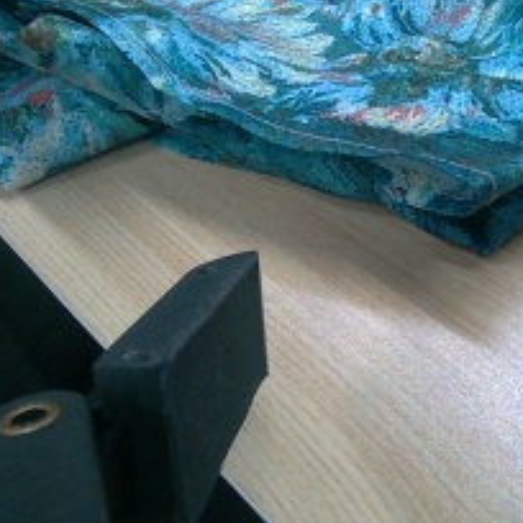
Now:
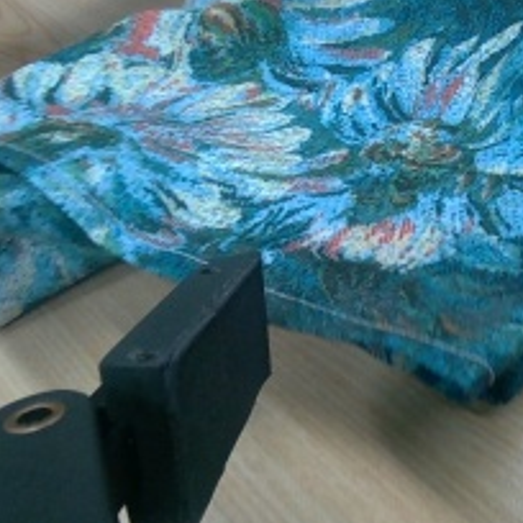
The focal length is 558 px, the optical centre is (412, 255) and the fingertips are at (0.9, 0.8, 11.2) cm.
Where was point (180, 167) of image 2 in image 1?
[224, 46]
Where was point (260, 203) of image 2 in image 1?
[292, 85]
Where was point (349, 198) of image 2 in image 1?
[369, 89]
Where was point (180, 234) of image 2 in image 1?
[226, 94]
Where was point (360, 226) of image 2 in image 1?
[379, 108]
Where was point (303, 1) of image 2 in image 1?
out of view
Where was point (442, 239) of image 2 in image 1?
[450, 118]
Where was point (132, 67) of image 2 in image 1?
out of view
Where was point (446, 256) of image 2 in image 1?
[453, 129]
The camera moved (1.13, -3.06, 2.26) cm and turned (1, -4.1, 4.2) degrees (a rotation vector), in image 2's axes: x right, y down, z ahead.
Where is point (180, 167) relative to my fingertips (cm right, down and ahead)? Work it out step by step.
In image 1: (224, 46)
Lens distortion: small
Without the rotation = (224, 46) rotated by (-1, 4.1, -4.2) degrees = (255, 74)
Shift in y = 74 - 167 = -93 px
Pixels from centre = 74 - 255 = -181 px
Depth = (focal length × move down - pixels from centre × move ahead) / shift = (558 × (-3.06) - (-181) × 2.26) / (-93) = (-1707.48 - (-409.06)) / (-93) = -1298.42 / (-93) = 14.0 cm
Right of the camera = (x - centre x) × depth / focal length = (180 - 412) × 14.0 / 558 = -5.8 cm
Down from the camera = (y - centre y) × depth / focal length = (167 - 255) × 14.0 / 558 = -2.2 cm
From the fingertips = (right, down, depth) - fingertips = (-5.8, -2.2, 14.0) - (0.9, 0.8, 11.2) = (-6.7, -3.0, 2.8) cm
Between the fingers? no
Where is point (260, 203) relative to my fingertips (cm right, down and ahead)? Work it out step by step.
In image 1: (292, 85)
Lens distortion: small
Without the rotation = (292, 85) rotated by (-1, 4.1, -4.2) degrees = (322, 105)
Shift in y = 105 - 203 = -98 px
Pixels from centre = 105 - 255 = -150 px
Depth = (focal length × move down - pixels from centre × move ahead) / shift = (558 × (-3.06) - (-150) × 2.26) / (-98) = (-1707.48 - (-339)) / (-98) = -1368.48 / (-98) = 14.0 cm
Right of the camera = (x - centre x) × depth / focal length = (260 - 412) × 14.0 / 558 = -3.8 cm
Down from the camera = (y - centre y) × depth / focal length = (203 - 255) × 14.0 / 558 = -1.3 cm
From the fingertips = (right, down, depth) - fingertips = (-3.8, -1.3, 14.0) - (0.9, 0.8, 11.2) = (-4.7, -2.1, 2.8) cm
Between the fingers? no
